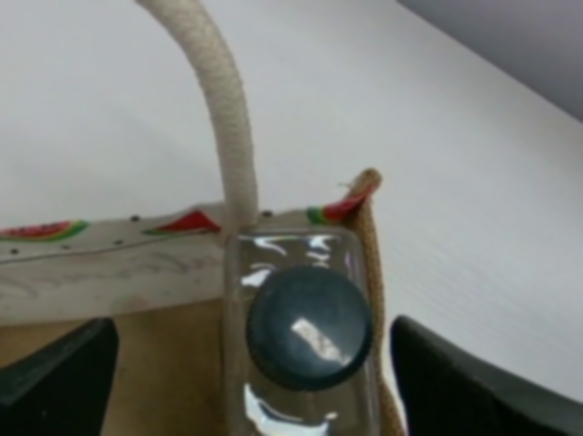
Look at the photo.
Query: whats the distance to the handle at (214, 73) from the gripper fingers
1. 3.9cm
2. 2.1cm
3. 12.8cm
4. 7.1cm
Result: 4. 7.1cm
